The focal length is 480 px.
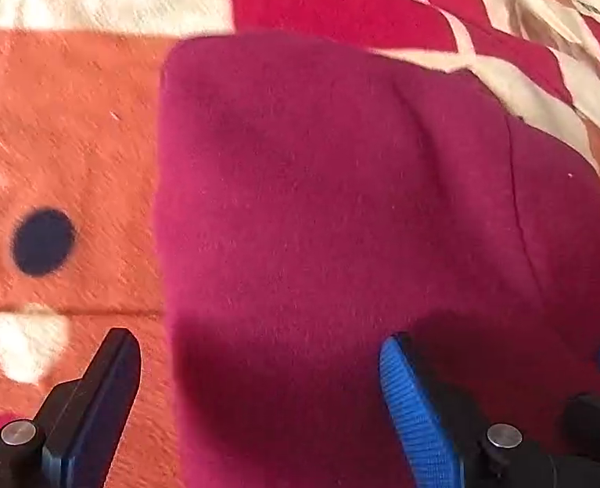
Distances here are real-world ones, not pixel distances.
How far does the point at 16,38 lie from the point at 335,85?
16.9 centimetres

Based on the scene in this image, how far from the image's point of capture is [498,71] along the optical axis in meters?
0.263

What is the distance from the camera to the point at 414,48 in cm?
24.9

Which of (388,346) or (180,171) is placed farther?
(180,171)

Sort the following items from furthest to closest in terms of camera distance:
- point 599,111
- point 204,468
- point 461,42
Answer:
point 599,111
point 461,42
point 204,468

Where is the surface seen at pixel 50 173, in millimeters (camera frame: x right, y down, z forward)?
(-111, -31, 194)

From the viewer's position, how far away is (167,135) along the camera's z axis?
0.158 m

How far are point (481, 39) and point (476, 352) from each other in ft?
0.714

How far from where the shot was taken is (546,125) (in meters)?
0.275

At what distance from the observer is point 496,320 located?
14.4cm

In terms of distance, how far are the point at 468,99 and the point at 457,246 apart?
6.6cm

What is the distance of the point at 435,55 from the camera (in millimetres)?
250

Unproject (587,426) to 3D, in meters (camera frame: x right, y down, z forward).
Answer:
(0.089, 0.056, 0.121)

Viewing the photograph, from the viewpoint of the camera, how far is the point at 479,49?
26.3 cm

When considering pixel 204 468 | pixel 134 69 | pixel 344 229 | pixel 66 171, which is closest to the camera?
pixel 204 468

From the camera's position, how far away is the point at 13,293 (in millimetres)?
164

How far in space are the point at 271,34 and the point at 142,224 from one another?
9.4cm

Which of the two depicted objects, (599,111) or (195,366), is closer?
(195,366)

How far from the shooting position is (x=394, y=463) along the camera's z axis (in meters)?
0.112

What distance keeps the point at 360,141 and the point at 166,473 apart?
0.431ft

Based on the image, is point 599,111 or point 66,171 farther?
point 599,111

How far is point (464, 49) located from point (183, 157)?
193 mm

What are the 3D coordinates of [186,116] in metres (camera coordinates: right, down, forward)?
(-0.038, -0.043, 0.156)
